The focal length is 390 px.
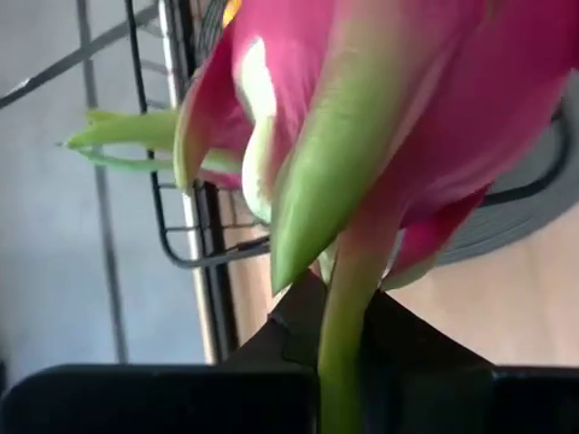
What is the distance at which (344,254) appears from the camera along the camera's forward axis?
0.075 metres

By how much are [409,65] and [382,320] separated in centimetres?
4.7

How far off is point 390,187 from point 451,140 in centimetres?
1.7

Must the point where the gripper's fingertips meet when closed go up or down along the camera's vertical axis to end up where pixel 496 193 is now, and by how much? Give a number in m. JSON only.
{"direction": "up", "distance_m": 0.036}

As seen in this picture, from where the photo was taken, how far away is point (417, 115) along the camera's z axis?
0.073 meters

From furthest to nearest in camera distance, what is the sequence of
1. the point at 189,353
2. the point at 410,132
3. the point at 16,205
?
the point at 16,205 → the point at 189,353 → the point at 410,132

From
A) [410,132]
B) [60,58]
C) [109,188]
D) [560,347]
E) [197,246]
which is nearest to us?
[410,132]

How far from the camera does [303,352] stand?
0.062 metres

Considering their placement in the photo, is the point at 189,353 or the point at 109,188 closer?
the point at 189,353

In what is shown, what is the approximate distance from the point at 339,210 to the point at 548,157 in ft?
0.789

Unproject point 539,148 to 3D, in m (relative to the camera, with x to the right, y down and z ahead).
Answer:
(0.163, -0.044, 0.248)

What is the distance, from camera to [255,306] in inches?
14.02

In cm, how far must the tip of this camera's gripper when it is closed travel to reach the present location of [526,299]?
20.6

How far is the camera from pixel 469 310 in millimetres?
269

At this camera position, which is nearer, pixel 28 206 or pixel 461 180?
pixel 461 180

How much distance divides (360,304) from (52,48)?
2377 millimetres

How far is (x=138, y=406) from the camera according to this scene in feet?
0.116

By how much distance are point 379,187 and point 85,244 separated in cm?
199.6

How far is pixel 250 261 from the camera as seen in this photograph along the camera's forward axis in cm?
36.1

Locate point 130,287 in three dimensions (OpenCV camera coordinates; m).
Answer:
(-0.669, 0.298, 1.668)

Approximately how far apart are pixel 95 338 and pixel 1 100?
1.442 m

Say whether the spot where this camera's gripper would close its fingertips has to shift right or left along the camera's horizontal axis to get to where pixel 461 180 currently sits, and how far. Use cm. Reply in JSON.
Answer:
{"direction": "right", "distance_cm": 2.4}

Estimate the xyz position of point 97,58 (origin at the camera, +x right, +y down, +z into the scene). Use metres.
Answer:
(-0.865, -0.715, 1.784)

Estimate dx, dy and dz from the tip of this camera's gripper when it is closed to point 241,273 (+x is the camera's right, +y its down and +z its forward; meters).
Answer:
(-0.058, 0.032, 0.255)

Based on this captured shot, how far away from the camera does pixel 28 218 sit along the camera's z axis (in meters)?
2.050

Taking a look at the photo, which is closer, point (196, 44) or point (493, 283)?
point (493, 283)

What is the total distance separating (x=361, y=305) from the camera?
0.245 ft
